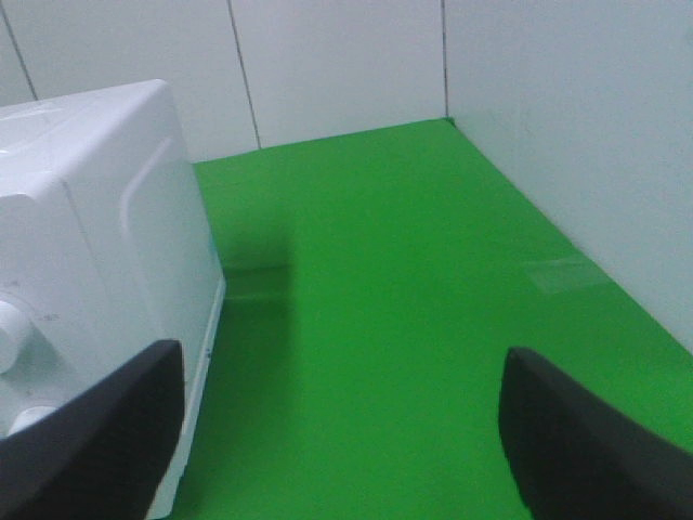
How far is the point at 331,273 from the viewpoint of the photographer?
63.2cm

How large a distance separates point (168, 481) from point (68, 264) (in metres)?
0.18

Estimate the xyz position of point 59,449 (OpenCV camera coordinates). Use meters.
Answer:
(-0.038, 0.028, 0.073)

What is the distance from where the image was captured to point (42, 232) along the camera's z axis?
0.27 m

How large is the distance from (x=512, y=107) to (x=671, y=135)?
29.7cm

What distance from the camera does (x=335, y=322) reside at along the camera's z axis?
548 mm

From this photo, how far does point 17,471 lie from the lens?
67mm

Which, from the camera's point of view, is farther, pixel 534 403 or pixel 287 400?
pixel 287 400

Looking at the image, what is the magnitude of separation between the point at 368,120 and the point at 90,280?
728mm

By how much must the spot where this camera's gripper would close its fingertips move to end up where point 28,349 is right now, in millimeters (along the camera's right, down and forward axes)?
(-169, 26, 170)

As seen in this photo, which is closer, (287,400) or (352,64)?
(287,400)

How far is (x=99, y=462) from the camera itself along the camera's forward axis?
78 millimetres

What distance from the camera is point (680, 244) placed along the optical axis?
43.4 cm

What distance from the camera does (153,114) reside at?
0.43 metres

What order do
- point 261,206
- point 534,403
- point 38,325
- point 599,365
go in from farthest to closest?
point 261,206 → point 599,365 → point 38,325 → point 534,403

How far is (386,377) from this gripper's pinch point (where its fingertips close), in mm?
362

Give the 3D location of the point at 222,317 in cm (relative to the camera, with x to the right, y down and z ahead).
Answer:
(-13.3, 8.3, 58.0)

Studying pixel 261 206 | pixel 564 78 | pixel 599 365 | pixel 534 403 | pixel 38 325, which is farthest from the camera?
pixel 261 206

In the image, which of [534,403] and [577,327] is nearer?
[534,403]

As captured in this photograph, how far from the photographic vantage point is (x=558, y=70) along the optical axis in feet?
1.88

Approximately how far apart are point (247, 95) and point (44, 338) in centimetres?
68.0

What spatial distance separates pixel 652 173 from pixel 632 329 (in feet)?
0.45

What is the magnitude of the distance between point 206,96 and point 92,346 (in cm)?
67.5

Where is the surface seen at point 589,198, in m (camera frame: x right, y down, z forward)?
(0.246, -0.043, 0.552)

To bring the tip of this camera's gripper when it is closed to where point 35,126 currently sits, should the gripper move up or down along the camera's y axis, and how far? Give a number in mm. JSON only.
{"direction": "up", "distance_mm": 109}

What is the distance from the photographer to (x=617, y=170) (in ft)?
1.64

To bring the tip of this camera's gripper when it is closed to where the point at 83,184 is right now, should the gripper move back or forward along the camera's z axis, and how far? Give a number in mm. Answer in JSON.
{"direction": "forward", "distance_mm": 176}
